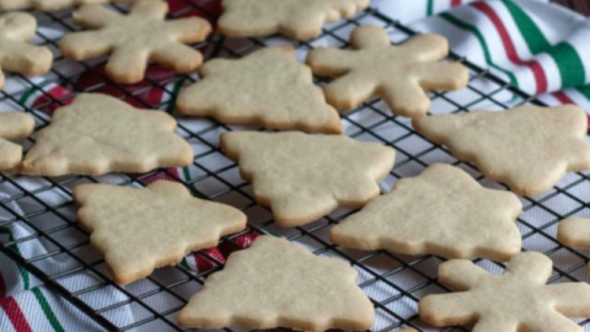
direct distance the cut out cookie located at [436, 223]–pixel [262, 19]: 19 centimetres.
the cut out cookie located at [436, 223] distance from lens: 82 centimetres.
lens-to-pixel [537, 81] distance: 98 centimetres.
